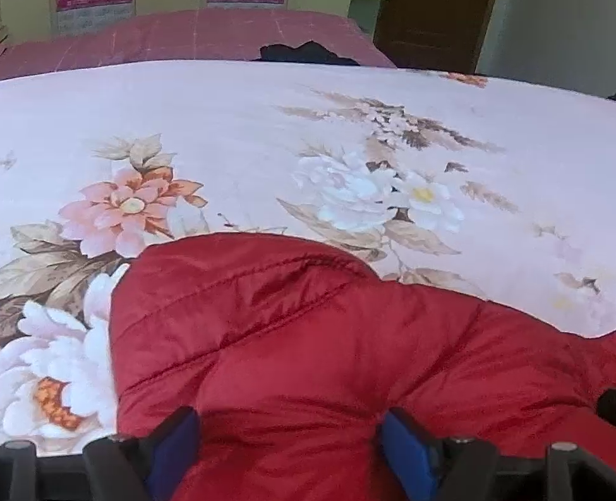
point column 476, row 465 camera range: 80 millimeters
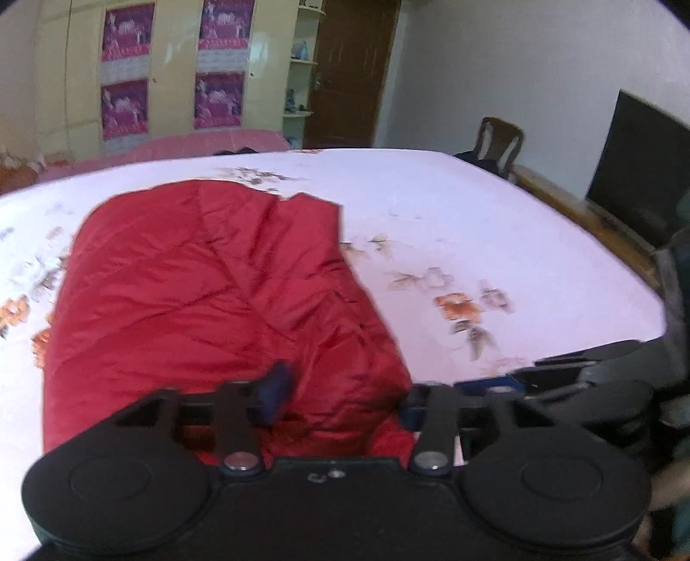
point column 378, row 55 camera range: 2518 millimeters
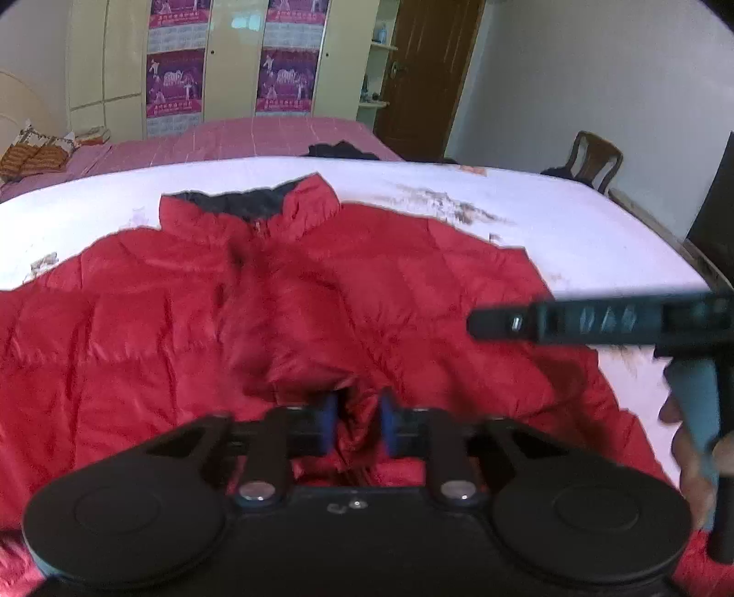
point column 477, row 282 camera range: 244 millimeters
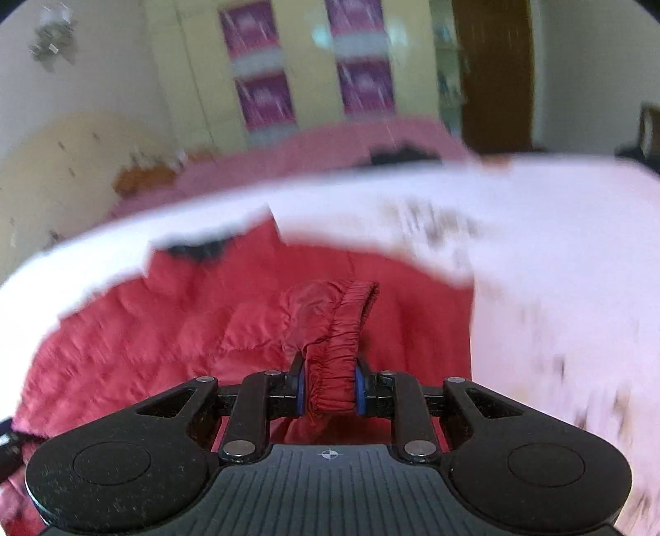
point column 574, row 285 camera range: 252 millimeters
